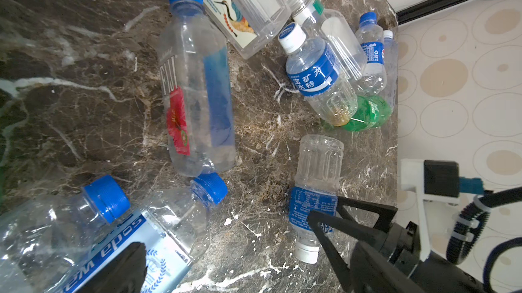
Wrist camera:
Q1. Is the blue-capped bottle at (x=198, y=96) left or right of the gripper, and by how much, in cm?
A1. left: 4

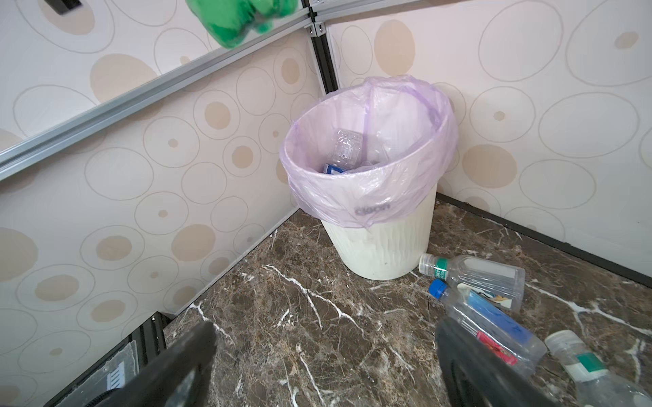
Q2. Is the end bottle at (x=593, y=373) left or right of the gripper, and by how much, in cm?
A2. right: 34

